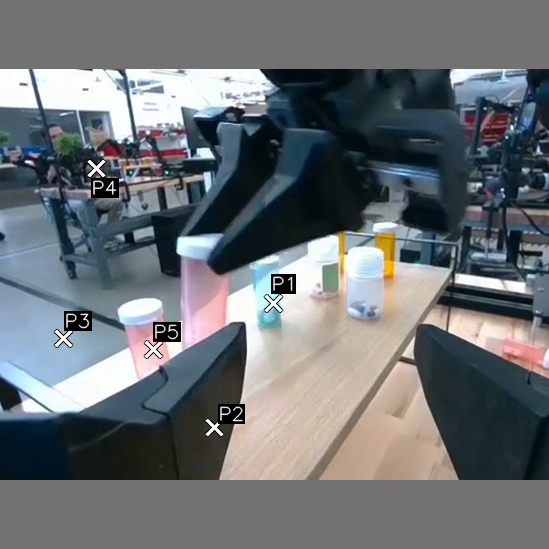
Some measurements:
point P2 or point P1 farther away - Point P1
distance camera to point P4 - 3456 mm
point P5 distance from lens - 252 mm
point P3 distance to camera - 2480 mm
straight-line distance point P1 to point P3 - 2564 mm
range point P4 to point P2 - 3857 mm
